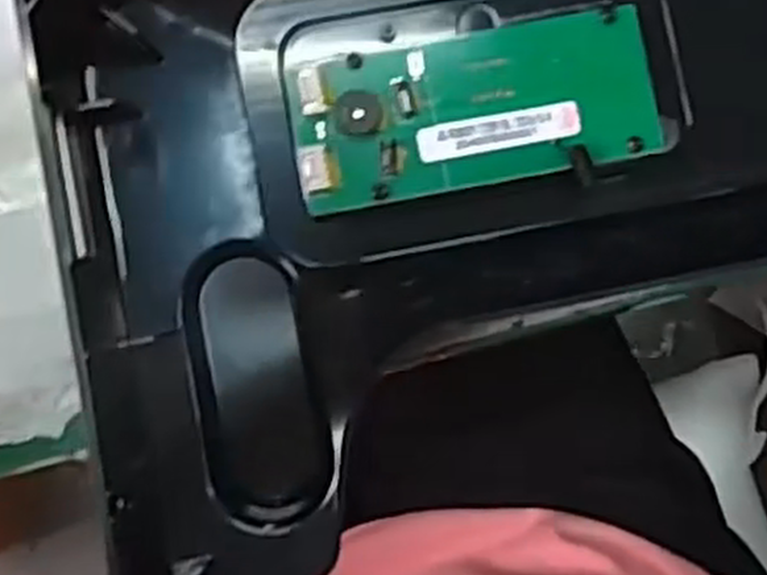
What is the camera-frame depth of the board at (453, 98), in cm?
30.6
